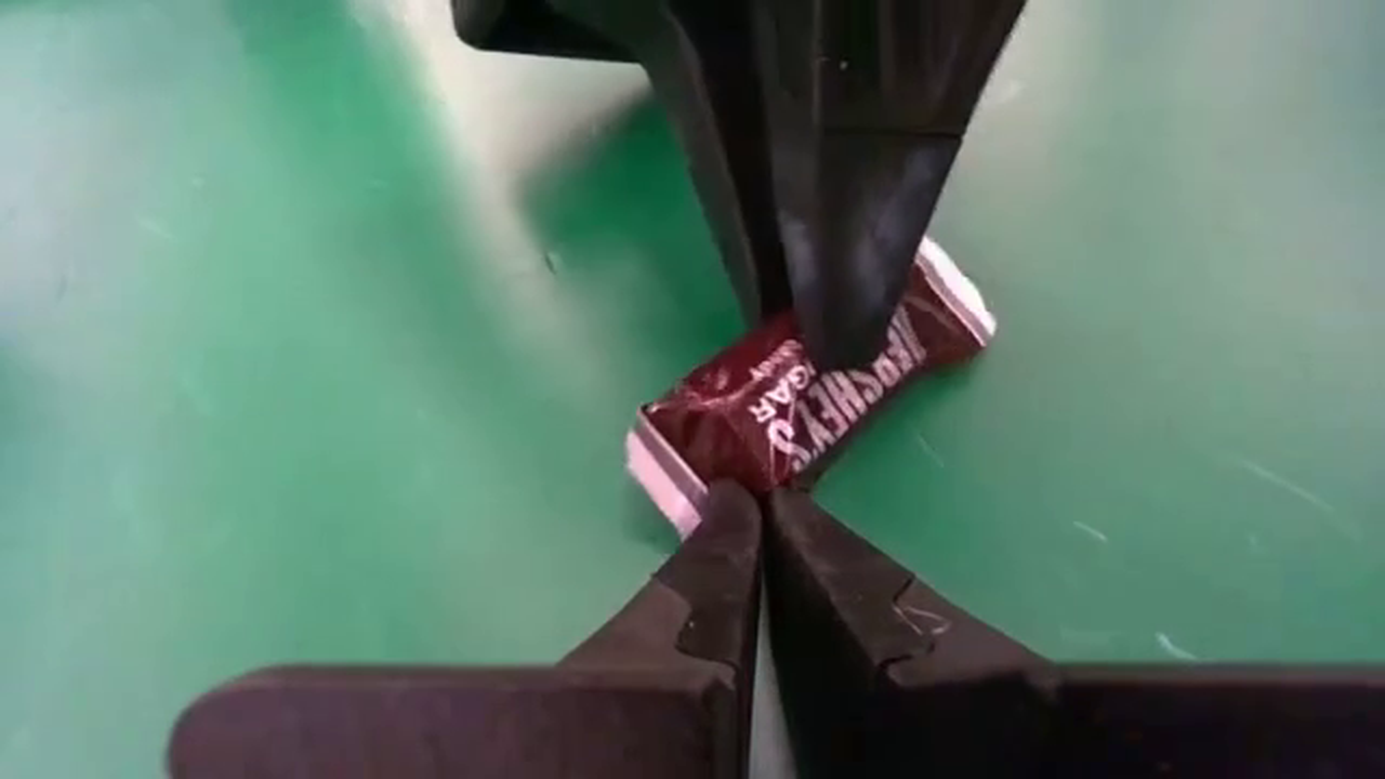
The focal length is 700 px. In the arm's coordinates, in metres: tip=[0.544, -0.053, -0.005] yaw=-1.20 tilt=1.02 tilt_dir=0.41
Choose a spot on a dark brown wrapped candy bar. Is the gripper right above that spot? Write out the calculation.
Dark brown wrapped candy bar: at (806, 401)
Where the gripper would land: (763, 519)
Offset right in the image ≈ 0.007 m
Offset up in the image ≈ 0.011 m
Image right, in the arm's axes = (cos(yaw), sin(yaw)) = (cos(-1.20), sin(-1.20)) = (0.362, -0.932)
Image up, in the arm's axes = (-sin(yaw), cos(yaw)) = (0.932, 0.362)
Move = offset right × image right + offset up × image up = 0.007 × (0.362, -0.932) + 0.011 × (0.932, 0.362) = (0.013, -0.003) m
Goal = tip + move = (0.544, -0.053) + (0.013, -0.003) = (0.557, -0.056) m
Length of the move = √(0.013² + (-0.003)²) = 0.013 m
Lined up (within 0.02 m)? 0.013 < 0.02, so yes
